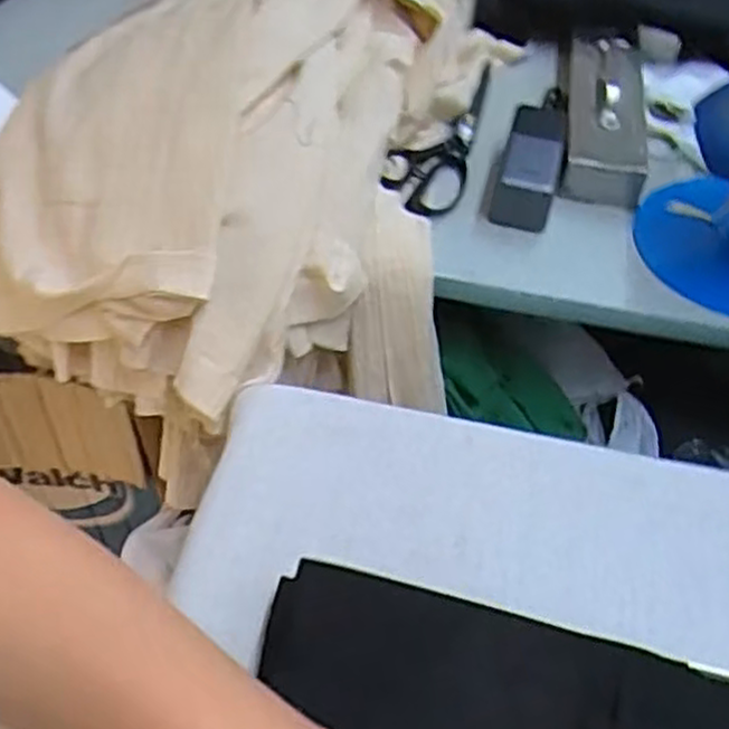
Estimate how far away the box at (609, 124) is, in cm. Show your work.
Edges: (605, 40), (605, 205)
Actual size ≈ 16.8 cm
Size in the image = 205 - 40 = 165 px
Focal length ≈ 830 px
Depth = focal length · actual size / size in the image = 830 · 16.8 / 165 = 84.5 cm
